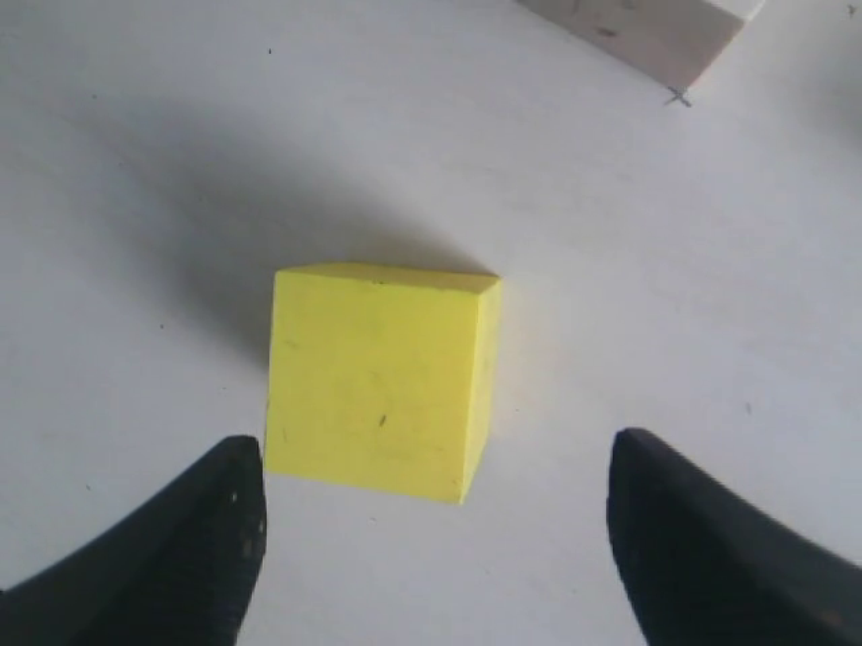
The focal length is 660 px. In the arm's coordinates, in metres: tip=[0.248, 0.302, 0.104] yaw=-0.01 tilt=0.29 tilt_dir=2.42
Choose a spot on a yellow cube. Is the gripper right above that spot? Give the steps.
Yellow cube: at (384, 350)
Spot straight below the gripper: (483, 381)
Gap right in the image ≈ -0.027 m
Gap up in the image ≈ 0.007 m
Image right, in the arm's axes = (cos(yaw), sin(yaw)) = (cos(-0.01), sin(-0.01)) = (1.000, -0.010)
Image up, in the arm's axes = (-sin(yaw), cos(yaw)) = (0.010, 1.000)
Move = gap right * image right + gap up * image up = -0.027 * (1.000, -0.010) + 0.007 * (0.010, 1.000) = (-0.027, 0.007) m
New position = tip + move = (0.248, 0.302) + (-0.027, 0.007) = (0.221, 0.309) m
Length of the move = sqrt((-0.027)^2 + 0.007^2) = 0.028 m
Lined up (within 0.02 m)? 0.028 >= 0.02, so no
